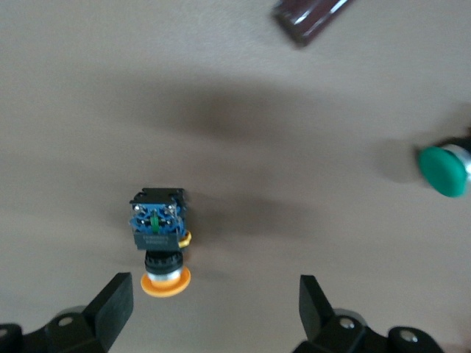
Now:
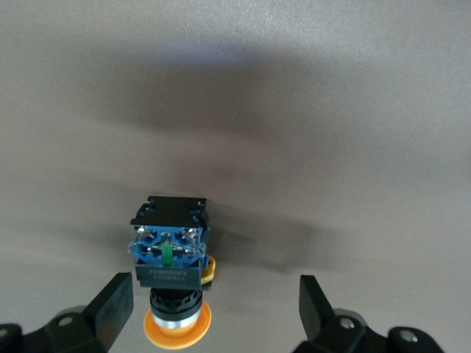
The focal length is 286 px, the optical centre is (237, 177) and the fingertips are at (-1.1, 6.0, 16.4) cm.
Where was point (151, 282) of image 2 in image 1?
[144, 246]
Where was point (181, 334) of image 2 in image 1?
[166, 285]
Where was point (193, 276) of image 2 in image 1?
[173, 240]
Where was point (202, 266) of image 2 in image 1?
[180, 234]
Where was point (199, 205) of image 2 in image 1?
[177, 192]
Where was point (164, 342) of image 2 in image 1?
[154, 290]
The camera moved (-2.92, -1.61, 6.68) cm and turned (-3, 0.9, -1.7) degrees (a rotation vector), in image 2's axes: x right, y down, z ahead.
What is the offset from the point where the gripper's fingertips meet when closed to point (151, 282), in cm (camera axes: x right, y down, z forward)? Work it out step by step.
Match in image 1: (144, 246)
Lens distortion: small
Without the rotation = (144, 246) rotated by (3, -0.9, 1.7) degrees = (138, 228)
Disparity in y = 228 - 282 = -54 px
Pixels from centre = 228 - 177 = 51 px
Depth = (focal length * move down - pixels from centre * move ahead) / disparity = (286 * (-1.61) - 51 * 6.68) / (-54) = (-460.46 - 340.68) / (-54) = -801.14 / (-54) = 14.8 cm
Right of the camera = (x - centre x) * depth / focal length = (151 - 237) * 14.8 / 286 = -4.5 cm
Down from the camera = (y - centre y) * depth / focal length = (282 - 177) * 14.8 / 286 = 5.4 cm
Offset = (right, down, depth) - fingertips = (-4.5, 5.4, 14.8) - (-1.1, 6.0, 16.4) = (-3.4, -0.6, -1.6) cm
Is that point where the fingertips would close? maybe
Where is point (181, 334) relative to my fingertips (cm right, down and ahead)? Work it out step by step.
Match in image 1: (166, 285)
Lens distortion: small
Without the rotation = (166, 285) rotated by (3, -0.9, 1.7) degrees = (160, 266)
Disparity in y = 266 - 334 = -68 px
Pixels from centre = 266 - 177 = 89 px
Depth = (focal length * move down - pixels from centre * move ahead) / disparity = (286 * (-1.61) - 89 * 6.68) / (-68) = (-460.46 - 594.52) / (-68) = -1054.98 / (-68) = 15.5 cm
Right of the camera = (x - centre x) * depth / focal length = (181 - 237) * 15.5 / 286 = -3.0 cm
Down from the camera = (y - centre y) * depth / focal length = (334 - 177) * 15.5 / 286 = 8.5 cm
Offset = (right, down, depth) - fingertips = (-3.0, 8.5, 15.5) - (-1.1, 6.0, 16.4) = (-1.9, 2.5, -0.9) cm
Is that point where the fingertips would close? no
